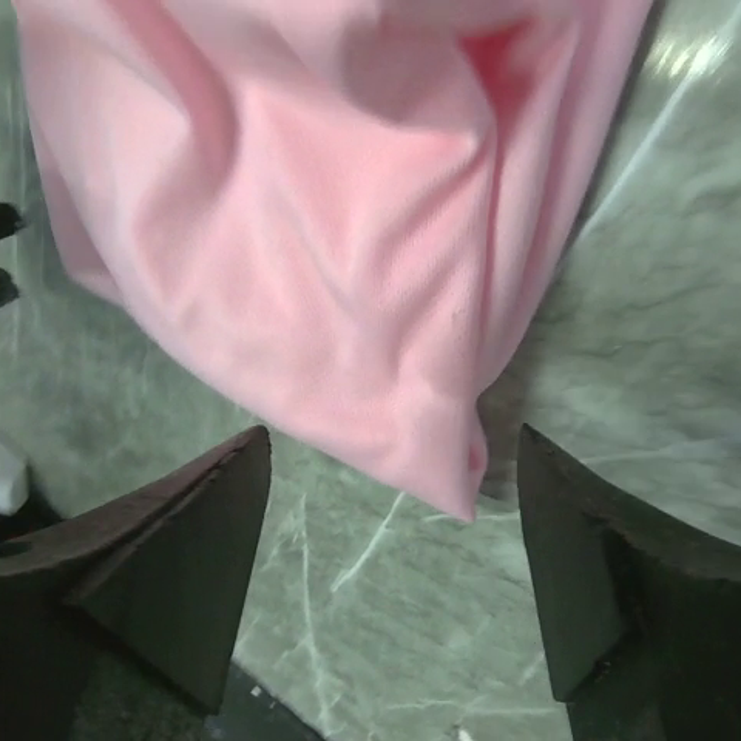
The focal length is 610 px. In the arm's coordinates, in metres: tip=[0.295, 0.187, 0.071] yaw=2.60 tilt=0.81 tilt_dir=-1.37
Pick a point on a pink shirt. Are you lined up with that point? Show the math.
Pink shirt: pixel (354, 247)
Where the gripper would land, going straight down: (461, 402)
Gap right in the image ≈ -0.030 m
Gap up in the image ≈ 0.042 m
Image right, in the arm's axes = (cos(yaw), sin(yaw)) = (cos(2.60), sin(2.60)) = (-0.857, 0.516)
Image up, in the arm's axes = (-sin(yaw), cos(yaw)) = (-0.516, -0.857)
Move = gap right × image right + gap up × image up = -0.030 × (-0.857, 0.516) + 0.042 × (-0.516, -0.857) = (0.004, -0.051) m
Target = tip + move = (0.295, 0.187) + (0.004, -0.051) = (0.299, 0.136) m
Length of the move = √(0.004² + (-0.051)²) = 0.051 m
Lined up (within 0.02 m)? 0.051 ≥ 0.02, so no
